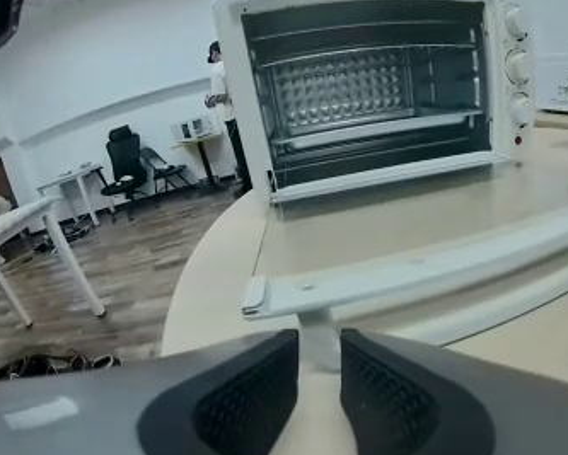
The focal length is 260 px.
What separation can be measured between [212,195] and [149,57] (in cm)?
203.8

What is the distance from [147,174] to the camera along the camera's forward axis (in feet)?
11.07

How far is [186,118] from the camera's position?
3302mm

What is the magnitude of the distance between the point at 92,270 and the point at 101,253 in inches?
13.18

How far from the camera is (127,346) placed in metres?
1.20

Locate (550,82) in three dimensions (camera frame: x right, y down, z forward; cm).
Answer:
(110.1, -59.2, 63.4)

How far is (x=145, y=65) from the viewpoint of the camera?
2862mm

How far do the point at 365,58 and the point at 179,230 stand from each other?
235.6 centimetres

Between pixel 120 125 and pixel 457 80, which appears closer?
pixel 457 80

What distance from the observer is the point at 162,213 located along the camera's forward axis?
3.04 metres

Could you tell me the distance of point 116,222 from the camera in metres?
3.14

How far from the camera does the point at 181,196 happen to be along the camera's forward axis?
3.57 m

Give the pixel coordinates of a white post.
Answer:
(319,338)

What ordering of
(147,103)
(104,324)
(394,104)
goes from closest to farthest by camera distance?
(394,104) → (104,324) → (147,103)

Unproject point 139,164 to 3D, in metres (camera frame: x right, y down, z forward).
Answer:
(-1.967, -0.808, 3.235)

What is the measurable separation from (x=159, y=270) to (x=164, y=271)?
2.46 inches

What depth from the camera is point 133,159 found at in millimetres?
3205

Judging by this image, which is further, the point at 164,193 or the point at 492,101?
the point at 164,193
